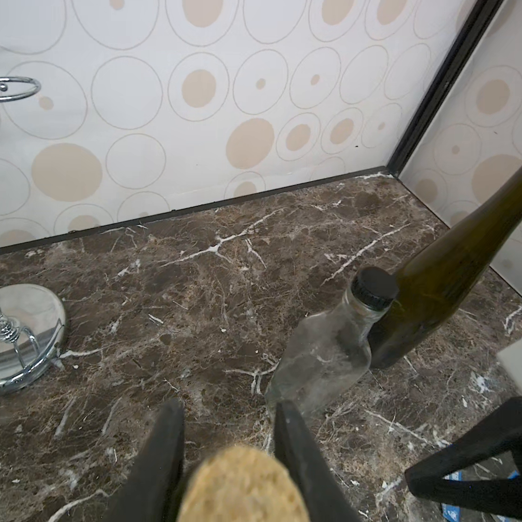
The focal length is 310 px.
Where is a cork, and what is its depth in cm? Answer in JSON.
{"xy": [243, 486], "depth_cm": 6.3}
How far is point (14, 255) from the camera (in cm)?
52.0
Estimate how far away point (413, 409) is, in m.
0.43
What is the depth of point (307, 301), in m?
0.52
